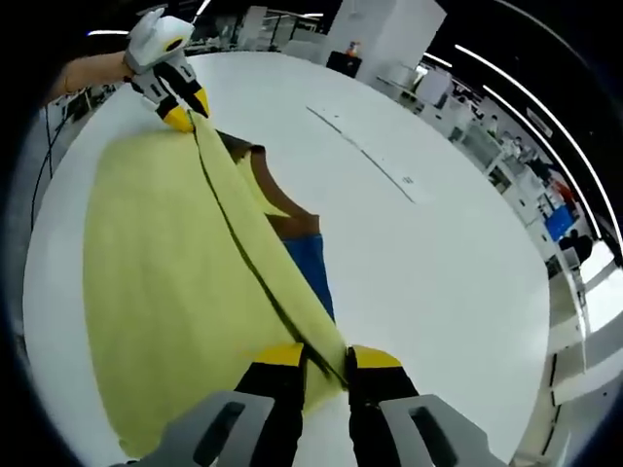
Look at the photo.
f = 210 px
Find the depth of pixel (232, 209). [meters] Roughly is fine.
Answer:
Approx. 0.15 meters
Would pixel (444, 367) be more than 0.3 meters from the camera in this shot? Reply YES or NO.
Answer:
NO
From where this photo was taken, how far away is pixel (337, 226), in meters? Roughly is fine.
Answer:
Approx. 0.19 meters
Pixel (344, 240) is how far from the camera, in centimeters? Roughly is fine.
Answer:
Approx. 18 centimeters
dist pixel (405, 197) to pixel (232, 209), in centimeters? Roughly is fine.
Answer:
Approx. 21 centimeters
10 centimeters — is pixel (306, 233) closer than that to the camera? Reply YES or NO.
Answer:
NO
